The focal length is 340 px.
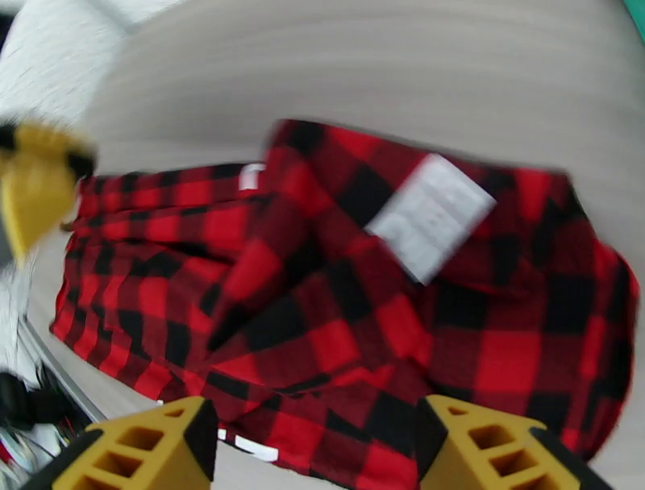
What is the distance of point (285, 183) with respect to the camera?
0.229 meters

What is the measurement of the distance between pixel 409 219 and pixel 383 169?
4.0 centimetres

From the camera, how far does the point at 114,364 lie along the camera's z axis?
0.298 meters

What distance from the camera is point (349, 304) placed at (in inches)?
7.61

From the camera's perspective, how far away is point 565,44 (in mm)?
206

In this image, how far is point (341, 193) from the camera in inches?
9.24

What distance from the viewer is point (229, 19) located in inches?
15.23

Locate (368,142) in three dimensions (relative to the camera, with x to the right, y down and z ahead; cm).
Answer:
(3.4, -7.7, 23.4)

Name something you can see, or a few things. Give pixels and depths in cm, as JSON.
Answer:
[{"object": "label", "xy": [432, 213], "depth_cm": 20.5}]

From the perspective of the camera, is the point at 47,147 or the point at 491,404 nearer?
the point at 47,147

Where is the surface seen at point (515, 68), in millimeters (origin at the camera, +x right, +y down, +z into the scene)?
(170, -158, 224)

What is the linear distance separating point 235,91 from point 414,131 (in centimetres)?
20.3

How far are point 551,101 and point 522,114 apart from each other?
35 mm

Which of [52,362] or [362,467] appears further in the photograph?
[52,362]

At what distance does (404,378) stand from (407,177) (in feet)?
0.418

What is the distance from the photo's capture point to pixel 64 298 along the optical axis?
14.92 inches

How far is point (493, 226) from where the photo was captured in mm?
190

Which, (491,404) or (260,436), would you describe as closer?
(491,404)
